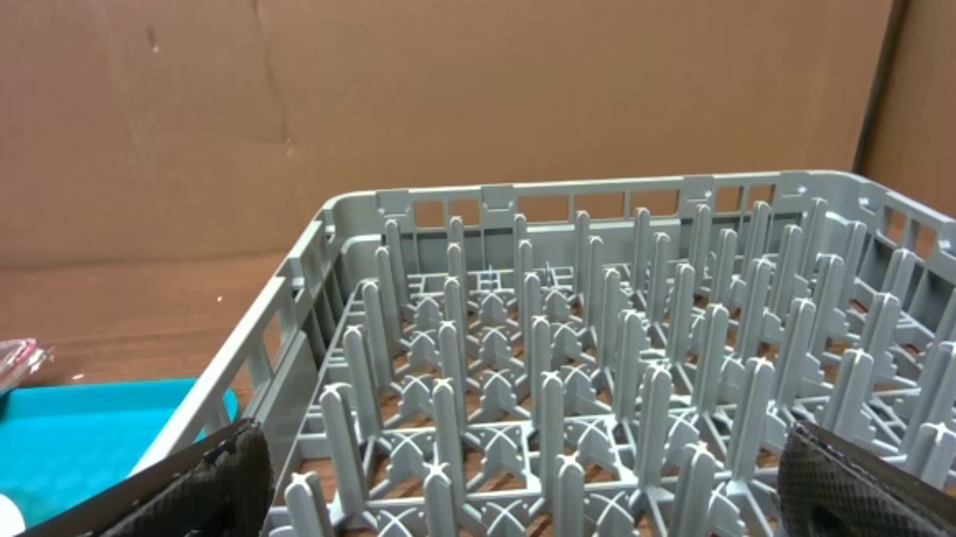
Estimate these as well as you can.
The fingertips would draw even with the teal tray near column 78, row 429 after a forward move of 200 mm.
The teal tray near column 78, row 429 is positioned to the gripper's left.
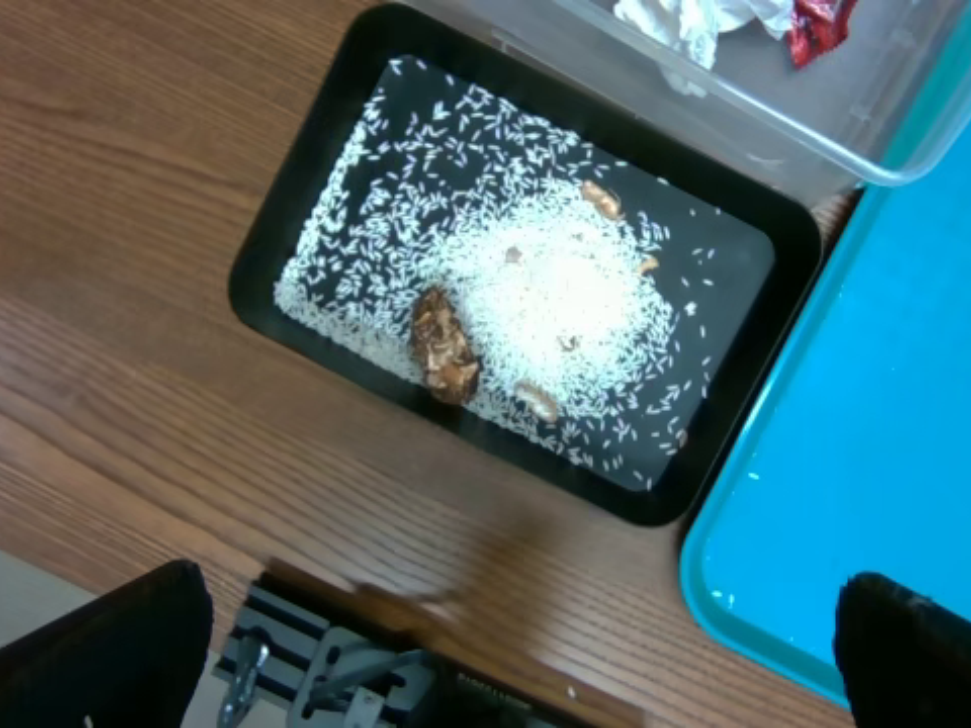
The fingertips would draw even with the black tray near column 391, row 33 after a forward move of 326 mm.
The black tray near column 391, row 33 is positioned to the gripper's left.
